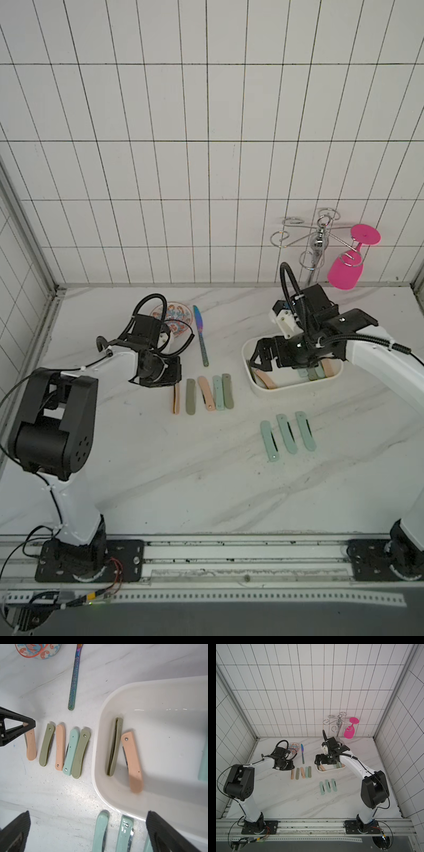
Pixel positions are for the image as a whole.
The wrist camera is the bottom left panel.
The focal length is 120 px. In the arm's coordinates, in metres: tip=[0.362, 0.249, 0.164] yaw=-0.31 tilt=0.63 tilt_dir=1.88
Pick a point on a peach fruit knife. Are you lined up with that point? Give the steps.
Peach fruit knife: at (31, 746)
Where the gripper would land if lowered vertically: (118, 782)
Offset right in the image ≈ -0.223 m
Offset up in the image ≈ 0.069 m
Image right, in the arm's axes = (cos(yaw), sin(yaw)) = (cos(-0.31), sin(-0.31)) = (0.952, -0.305)
Image up, in the arm's axes = (-sin(yaw), cos(yaw)) = (0.305, 0.952)
Move = offset right × image right + offset up × image up = -0.223 × (0.952, -0.305) + 0.069 × (0.305, 0.952) = (-0.191, 0.134) m
Goal = tip + move = (0.362, 0.249) + (-0.191, 0.134) = (0.171, 0.383) m
Length of the move = √((-0.191)² + 0.134²) = 0.233 m
Lined up (within 0.02 m)? 0.233 ≥ 0.02, so no
